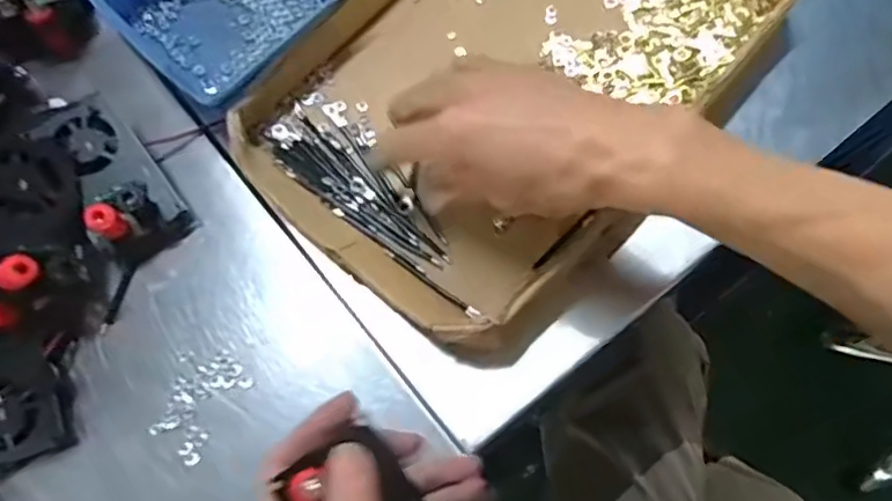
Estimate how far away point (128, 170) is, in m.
0.388
